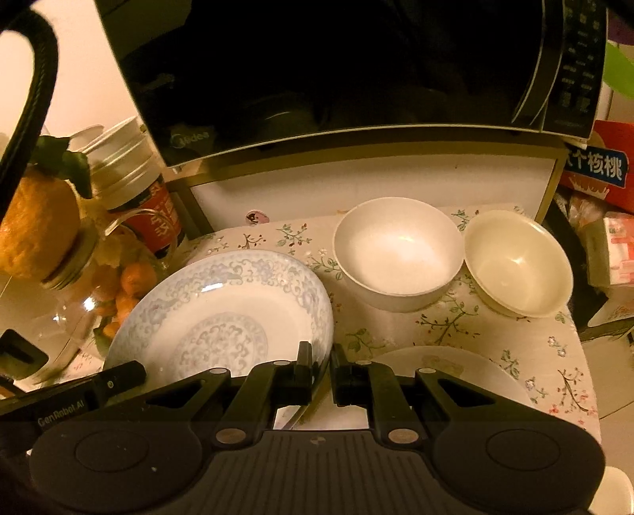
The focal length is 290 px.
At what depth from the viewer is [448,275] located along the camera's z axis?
0.247 metres

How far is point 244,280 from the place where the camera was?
213 mm

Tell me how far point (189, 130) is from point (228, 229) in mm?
148

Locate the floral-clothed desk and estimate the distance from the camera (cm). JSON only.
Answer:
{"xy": [515, 357], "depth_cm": 20.8}

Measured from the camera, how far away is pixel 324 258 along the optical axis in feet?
1.007

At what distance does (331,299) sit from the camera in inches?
10.91

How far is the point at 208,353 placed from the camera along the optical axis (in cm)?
18.5

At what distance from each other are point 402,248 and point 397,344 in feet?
0.327

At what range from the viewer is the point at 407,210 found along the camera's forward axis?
0.272m

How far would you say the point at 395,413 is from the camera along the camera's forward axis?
0.203 ft

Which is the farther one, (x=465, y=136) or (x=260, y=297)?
(x=465, y=136)

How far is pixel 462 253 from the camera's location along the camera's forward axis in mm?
226

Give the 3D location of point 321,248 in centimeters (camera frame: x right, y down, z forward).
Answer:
(0.2, -3.2, 31.5)

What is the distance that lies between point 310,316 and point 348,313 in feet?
0.314

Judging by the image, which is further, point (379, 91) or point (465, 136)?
point (465, 136)

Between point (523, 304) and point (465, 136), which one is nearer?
point (523, 304)

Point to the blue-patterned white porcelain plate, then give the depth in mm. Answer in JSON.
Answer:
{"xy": [222, 317], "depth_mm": 201}

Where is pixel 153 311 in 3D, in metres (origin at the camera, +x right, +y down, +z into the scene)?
(-0.128, 0.025, 0.200)

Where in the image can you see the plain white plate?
(455, 369)

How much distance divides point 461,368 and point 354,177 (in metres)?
0.233
